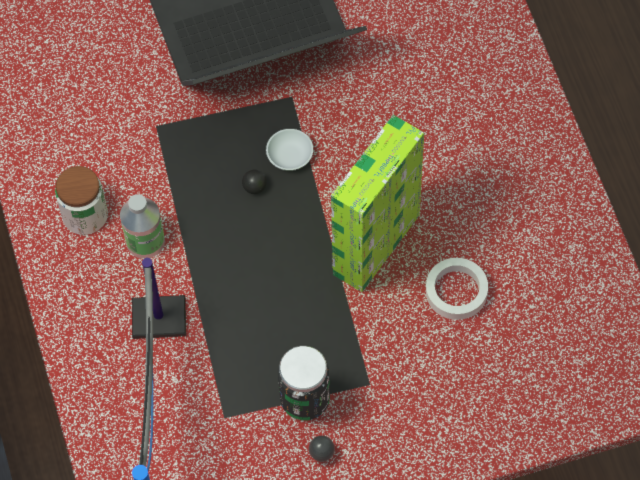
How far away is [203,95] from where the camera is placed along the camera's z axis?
362.5 centimetres

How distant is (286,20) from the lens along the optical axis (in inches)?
144.73

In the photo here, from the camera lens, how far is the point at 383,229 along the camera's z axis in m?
3.348

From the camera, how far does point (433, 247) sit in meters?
3.484

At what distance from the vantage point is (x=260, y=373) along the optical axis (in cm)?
338.6

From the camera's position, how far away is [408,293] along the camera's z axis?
11.308 feet

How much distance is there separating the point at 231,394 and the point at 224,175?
1.351ft

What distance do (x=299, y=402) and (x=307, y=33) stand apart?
2.445 feet

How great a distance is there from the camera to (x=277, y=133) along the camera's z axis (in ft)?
11.682

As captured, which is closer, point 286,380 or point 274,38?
point 286,380

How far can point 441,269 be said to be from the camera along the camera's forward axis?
135.39 inches

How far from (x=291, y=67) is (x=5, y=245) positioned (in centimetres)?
91.6

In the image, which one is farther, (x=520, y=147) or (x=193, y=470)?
(x=520, y=147)

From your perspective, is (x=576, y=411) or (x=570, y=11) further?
(x=570, y=11)

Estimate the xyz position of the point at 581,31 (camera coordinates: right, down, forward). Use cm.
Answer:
(57.4, -45.8, 446.2)

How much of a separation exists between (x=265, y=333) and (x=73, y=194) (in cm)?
39.8

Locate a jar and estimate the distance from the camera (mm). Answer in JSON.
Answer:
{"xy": [304, 383], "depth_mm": 3231}

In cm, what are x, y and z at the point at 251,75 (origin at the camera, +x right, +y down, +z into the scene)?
(-12.3, -29.5, 364.1)
